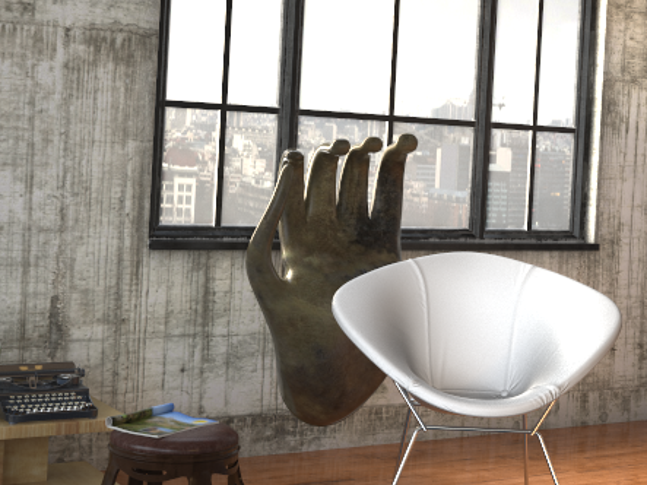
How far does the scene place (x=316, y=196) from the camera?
5.53 metres

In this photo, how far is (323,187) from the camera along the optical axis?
552cm

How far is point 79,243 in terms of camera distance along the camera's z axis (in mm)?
5469

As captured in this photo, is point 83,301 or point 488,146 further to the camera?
point 488,146

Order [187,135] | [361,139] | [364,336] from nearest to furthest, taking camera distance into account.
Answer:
[364,336] < [187,135] < [361,139]

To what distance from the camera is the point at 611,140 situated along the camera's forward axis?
22.4ft

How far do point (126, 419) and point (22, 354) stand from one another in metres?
1.23

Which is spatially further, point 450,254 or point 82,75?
point 82,75

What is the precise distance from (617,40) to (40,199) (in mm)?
3206

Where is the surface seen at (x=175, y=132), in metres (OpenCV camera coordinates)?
(-0.65, -0.49, 5.74)

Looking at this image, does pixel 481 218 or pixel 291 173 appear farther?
pixel 481 218

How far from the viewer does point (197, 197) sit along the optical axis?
5.82 m

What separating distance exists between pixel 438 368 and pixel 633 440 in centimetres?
206

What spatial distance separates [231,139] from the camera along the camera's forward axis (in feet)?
19.3

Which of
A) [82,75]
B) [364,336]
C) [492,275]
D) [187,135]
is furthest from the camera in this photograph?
[187,135]

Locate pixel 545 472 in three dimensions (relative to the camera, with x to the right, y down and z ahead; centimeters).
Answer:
(100, 104, 586)

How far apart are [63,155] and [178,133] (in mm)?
569

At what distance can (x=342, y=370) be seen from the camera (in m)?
5.41

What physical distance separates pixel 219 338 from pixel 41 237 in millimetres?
930

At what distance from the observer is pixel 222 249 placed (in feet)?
18.8

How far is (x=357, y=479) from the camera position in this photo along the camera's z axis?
5615mm

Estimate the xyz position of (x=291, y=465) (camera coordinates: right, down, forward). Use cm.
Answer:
(-14, 98, 583)

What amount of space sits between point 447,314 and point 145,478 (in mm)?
1407
